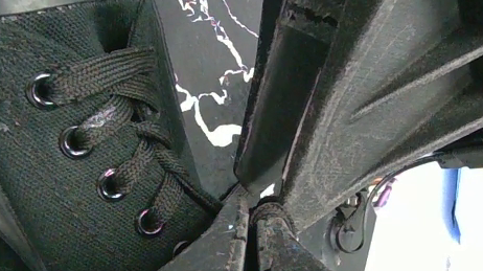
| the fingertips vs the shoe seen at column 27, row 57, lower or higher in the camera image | lower |
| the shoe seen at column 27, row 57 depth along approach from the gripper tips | 0.9 cm |
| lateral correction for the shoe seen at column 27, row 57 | left |
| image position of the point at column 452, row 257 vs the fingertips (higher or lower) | lower |
